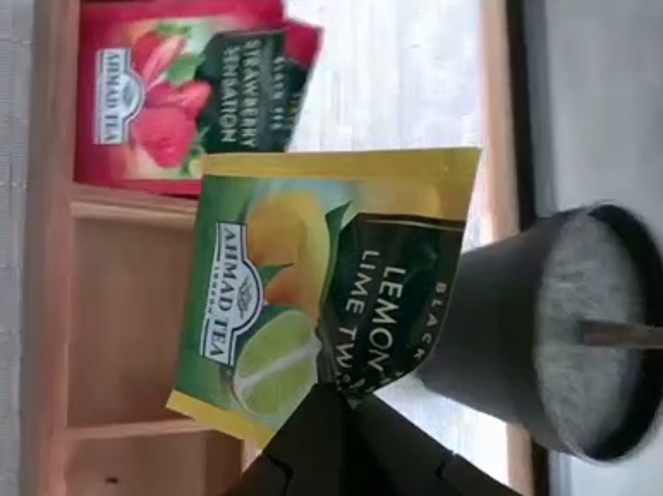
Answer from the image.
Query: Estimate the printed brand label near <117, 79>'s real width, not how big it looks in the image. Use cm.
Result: Approximately 1.5 cm
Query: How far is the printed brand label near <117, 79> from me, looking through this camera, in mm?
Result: Approximately 178 mm
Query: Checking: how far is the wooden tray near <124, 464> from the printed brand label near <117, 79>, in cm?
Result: Approximately 14.0 cm
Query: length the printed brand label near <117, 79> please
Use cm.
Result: Approximately 3.0 cm
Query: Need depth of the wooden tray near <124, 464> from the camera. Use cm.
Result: Approximately 21.6 cm
